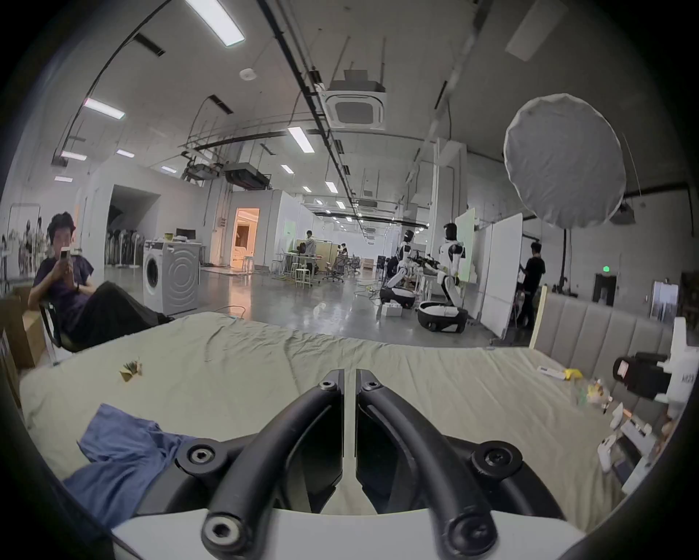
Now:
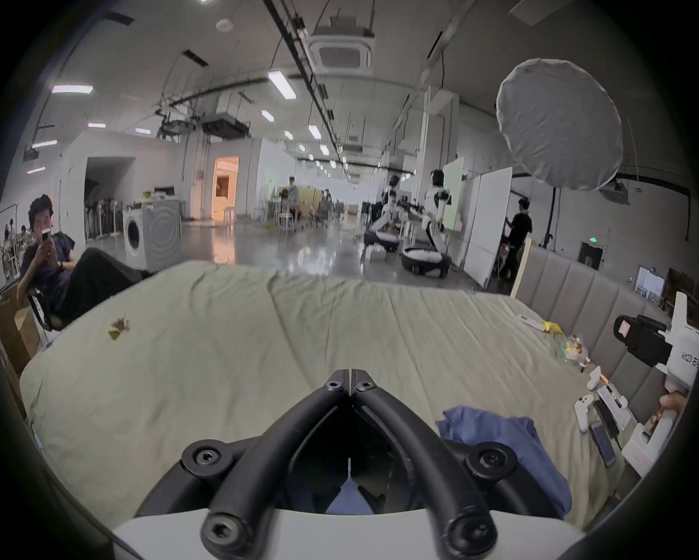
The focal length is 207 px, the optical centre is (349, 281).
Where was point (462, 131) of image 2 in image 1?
[471, 180]
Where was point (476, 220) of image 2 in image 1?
[490, 270]
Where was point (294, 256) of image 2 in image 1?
[310, 310]
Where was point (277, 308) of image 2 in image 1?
[294, 372]
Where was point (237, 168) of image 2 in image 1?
[257, 218]
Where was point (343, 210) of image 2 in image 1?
[359, 265]
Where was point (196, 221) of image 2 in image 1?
[214, 267]
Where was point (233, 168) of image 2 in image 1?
[253, 218]
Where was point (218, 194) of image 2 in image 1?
[238, 243]
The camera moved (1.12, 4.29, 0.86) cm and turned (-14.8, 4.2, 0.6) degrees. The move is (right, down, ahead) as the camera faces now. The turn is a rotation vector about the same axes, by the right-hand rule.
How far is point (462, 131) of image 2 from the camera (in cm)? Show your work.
Same point in image 1: (471, 180)
Lens distortion: too large to triangulate
Depth: about 509.0 cm
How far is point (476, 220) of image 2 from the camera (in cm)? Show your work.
Same point in image 1: (490, 270)
Lens distortion: too large to triangulate
Depth: about 295.5 cm
